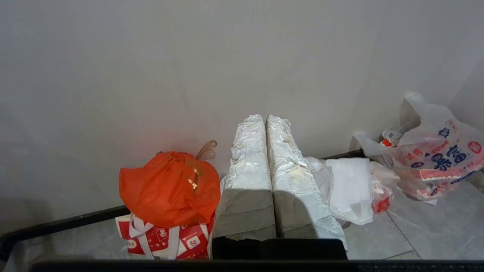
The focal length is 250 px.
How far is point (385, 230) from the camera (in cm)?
77.4
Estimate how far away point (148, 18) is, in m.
0.477
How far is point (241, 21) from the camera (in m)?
0.524
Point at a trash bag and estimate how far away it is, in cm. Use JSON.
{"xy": [434, 158], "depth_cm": 76.2}
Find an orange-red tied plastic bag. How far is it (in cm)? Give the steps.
Position in the image: (168, 189)
Edges: (119, 192), (218, 180)
Span in pixels = sqrt((218 - 119)^2 + (192 - 180)^2) = 100 px
Real span: about 24.1 cm
Depth = focal length * real span / span in pixels = 250 * 24.1 / 100 = 60.2 cm
